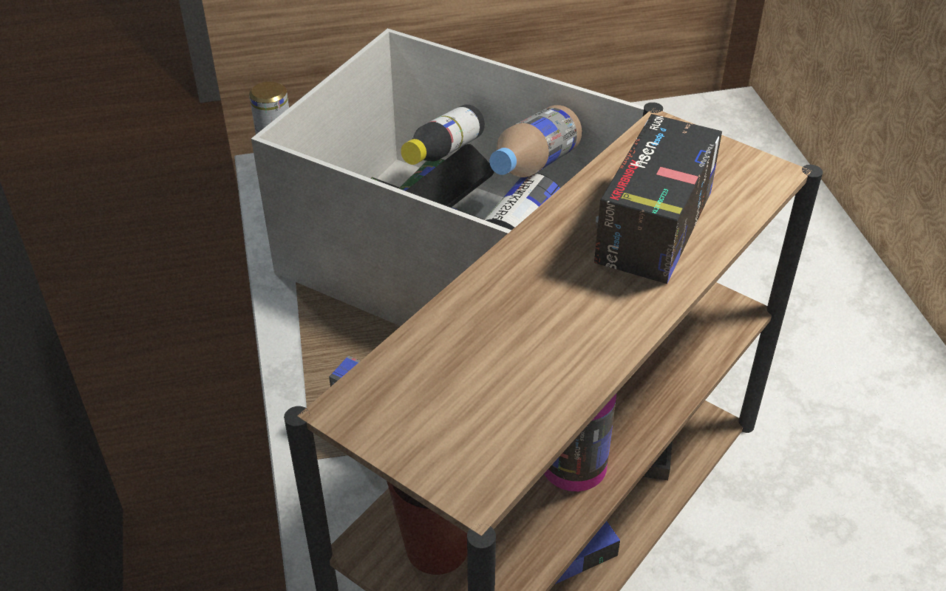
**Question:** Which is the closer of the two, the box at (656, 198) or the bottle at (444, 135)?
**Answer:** It's the box.

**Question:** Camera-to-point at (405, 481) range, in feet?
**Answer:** About 2.5 feet.

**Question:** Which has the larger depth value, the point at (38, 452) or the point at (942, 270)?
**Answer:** The point at (38, 452) is the farther one.

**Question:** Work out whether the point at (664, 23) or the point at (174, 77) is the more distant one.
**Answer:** The point at (174, 77) is the farther one.

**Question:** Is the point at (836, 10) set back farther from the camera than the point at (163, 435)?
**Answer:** no

